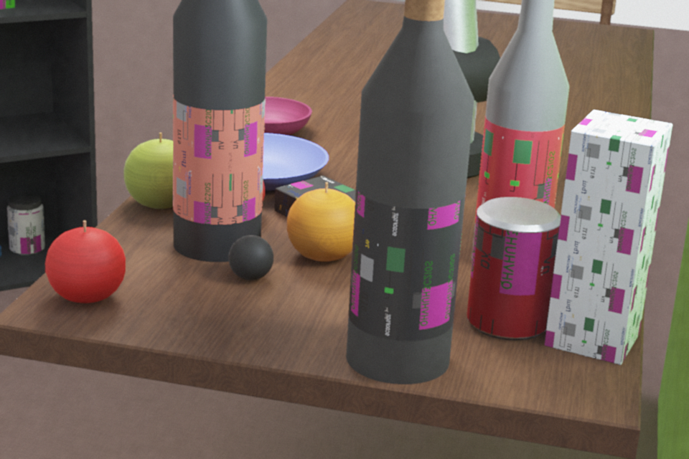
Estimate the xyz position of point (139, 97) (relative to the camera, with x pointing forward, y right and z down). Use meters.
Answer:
(4.195, -0.672, -0.432)

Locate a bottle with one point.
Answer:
(409, 204)

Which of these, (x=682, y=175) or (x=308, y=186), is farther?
(x=682, y=175)

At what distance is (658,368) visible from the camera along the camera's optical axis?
2.650 m

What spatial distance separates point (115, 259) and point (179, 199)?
0.130 metres

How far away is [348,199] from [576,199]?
265mm

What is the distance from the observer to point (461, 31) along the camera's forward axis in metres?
1.460

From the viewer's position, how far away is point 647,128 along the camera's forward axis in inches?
41.66

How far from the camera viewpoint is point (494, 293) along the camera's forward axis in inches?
43.78

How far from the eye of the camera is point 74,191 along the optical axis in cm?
296.3

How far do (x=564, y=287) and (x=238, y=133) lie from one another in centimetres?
33.8

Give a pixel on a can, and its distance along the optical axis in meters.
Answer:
(512, 267), 1.097 meters

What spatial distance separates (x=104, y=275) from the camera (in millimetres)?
1123

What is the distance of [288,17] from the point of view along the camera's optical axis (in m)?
5.330

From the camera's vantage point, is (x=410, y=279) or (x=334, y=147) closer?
(x=410, y=279)

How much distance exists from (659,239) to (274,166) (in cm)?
201.6

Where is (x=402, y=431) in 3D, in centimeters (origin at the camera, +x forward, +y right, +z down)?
(237.4, 10.7, 37.5)

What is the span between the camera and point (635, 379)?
3.525 feet
